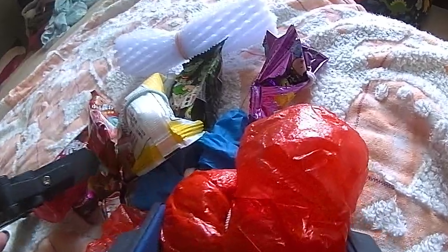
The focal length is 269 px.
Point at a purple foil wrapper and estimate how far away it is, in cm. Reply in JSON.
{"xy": [287, 72], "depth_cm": 14.8}
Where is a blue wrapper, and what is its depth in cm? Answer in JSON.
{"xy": [221, 133], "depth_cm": 14.9}
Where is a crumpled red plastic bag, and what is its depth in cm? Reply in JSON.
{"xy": [282, 195], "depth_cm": 8.4}
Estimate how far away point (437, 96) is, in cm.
13.0
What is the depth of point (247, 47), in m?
0.19
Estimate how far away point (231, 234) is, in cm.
8.5
